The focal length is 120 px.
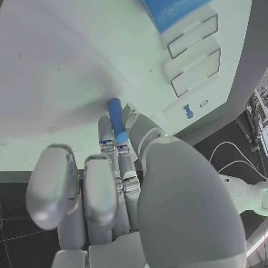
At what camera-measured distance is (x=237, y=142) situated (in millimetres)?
580

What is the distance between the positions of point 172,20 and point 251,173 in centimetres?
83.5

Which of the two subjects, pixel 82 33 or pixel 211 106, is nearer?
pixel 82 33

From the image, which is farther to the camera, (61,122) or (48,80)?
(61,122)

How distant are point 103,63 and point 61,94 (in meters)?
0.049

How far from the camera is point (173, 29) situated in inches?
3.95

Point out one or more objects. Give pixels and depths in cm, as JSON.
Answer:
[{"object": "board", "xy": [75, 49], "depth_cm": 9.1}, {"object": "peg", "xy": [117, 118], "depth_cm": 13.1}]

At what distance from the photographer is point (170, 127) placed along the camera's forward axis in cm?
29.2

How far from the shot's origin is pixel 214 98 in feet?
0.822

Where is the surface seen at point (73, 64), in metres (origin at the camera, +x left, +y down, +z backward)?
(0.054, -0.051, -0.100)

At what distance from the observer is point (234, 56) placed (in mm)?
147

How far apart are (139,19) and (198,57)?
7.4 cm

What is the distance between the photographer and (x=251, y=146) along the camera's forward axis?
1.737ft

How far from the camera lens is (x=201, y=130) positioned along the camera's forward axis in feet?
1.486

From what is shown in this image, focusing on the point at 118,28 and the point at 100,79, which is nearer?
the point at 118,28

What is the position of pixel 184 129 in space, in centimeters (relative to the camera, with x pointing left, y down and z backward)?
(-15.0, -1.4, -35.5)

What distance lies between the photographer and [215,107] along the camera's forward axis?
30.2 centimetres

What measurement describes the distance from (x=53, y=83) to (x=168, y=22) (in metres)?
0.106
